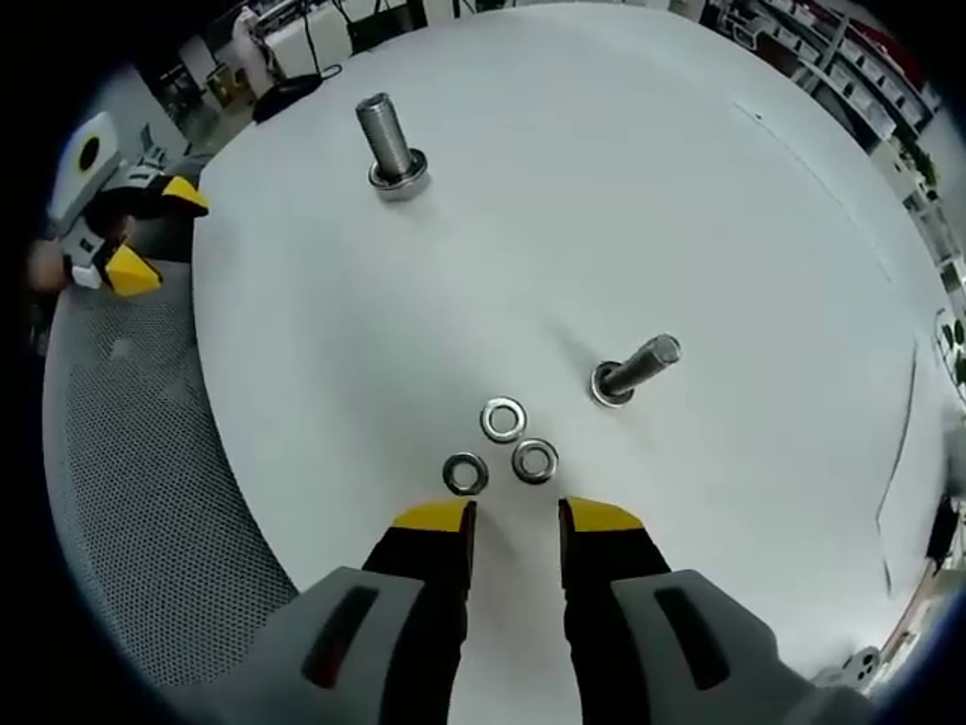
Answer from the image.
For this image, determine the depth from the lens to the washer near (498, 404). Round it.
5 inches
